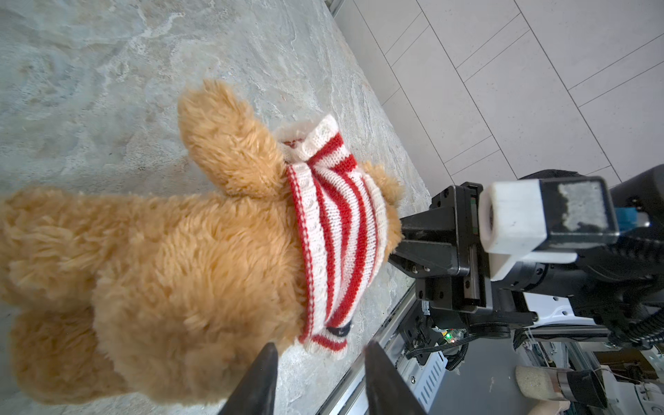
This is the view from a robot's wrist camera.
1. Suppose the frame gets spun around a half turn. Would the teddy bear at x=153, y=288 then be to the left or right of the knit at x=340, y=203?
Right
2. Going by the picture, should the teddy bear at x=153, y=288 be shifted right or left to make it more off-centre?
Left
